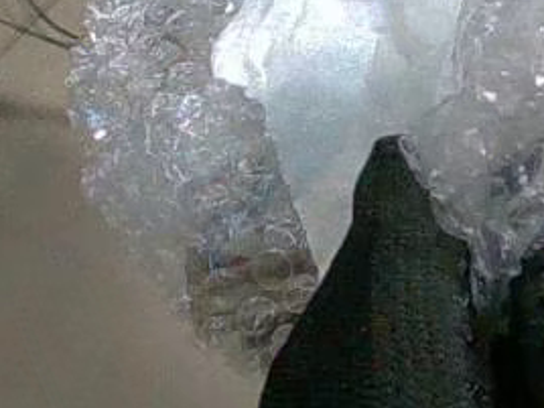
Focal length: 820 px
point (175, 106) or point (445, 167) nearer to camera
point (445, 167)

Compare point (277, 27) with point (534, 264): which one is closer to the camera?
point (534, 264)

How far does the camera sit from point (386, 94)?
approx. 10.7 cm

